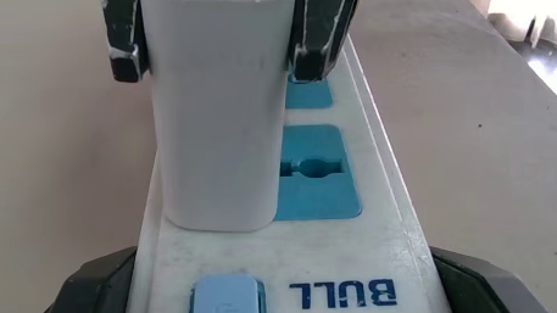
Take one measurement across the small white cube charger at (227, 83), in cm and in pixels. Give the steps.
Real size ≈ 2.1 cm
Endpoints: (152, 83), (287, 83)
Size in the image = 287 − 152 = 135 px
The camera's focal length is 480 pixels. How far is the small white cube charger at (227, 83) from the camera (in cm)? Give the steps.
Depth = focal length × real size ÷ size in the image = 480 × 2.1 ÷ 135 = 7.5 cm
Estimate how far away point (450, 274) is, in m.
0.088
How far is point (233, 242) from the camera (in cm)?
9.4
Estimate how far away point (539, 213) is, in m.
0.141
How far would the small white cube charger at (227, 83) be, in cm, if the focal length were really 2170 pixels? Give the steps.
Depth = focal length × real size ÷ size in the image = 2170 × 2.1 ÷ 135 = 33.8 cm
